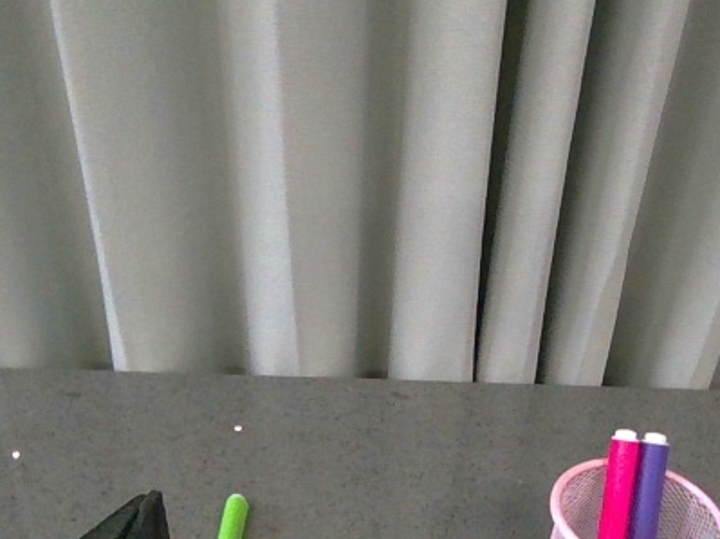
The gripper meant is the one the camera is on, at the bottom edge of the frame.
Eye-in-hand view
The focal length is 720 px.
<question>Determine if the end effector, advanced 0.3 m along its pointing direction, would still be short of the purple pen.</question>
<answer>no</answer>
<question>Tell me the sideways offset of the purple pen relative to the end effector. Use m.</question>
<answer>The lateral offset of the purple pen from the gripper fingertips is 0.126 m to the right.</answer>
